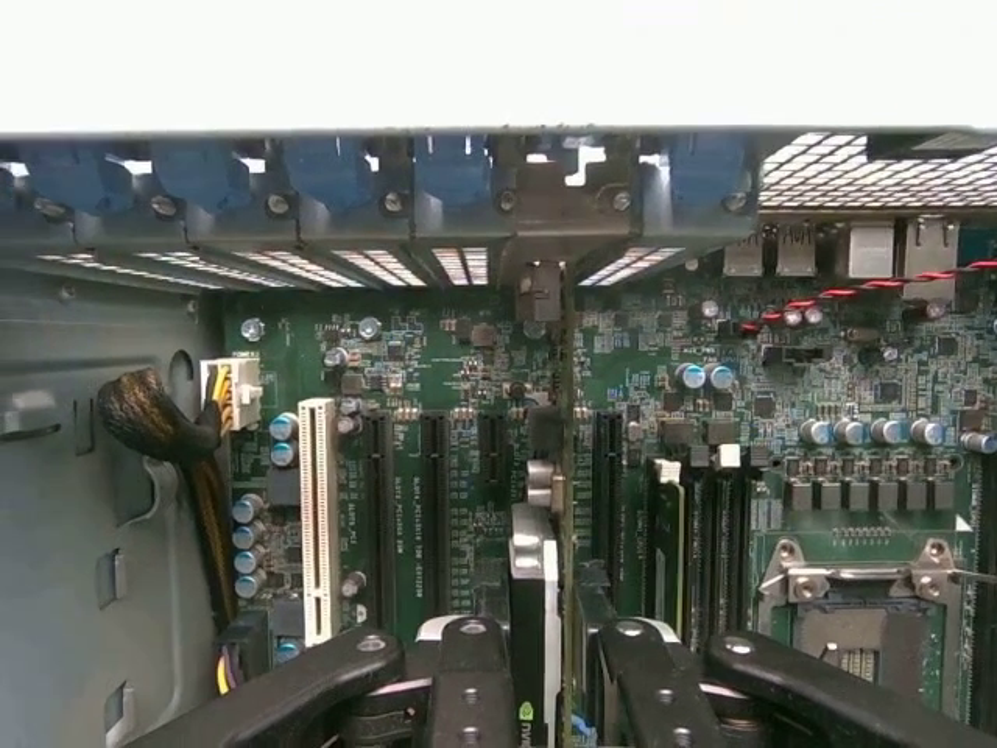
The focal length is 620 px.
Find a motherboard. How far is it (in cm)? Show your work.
Position in the image: (776, 479)
Edge pixels: (234, 435), (980, 497)
Size in the image = √((980 - 234)² + (497 - 435)²) = 749 px
True size ≈ 27.4 cm
Distance = focal length × true size / size in the image = 620 × 27.4 / 749 = 22.7 cm
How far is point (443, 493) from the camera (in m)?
0.22
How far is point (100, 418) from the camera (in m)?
0.16
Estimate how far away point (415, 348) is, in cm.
21.9
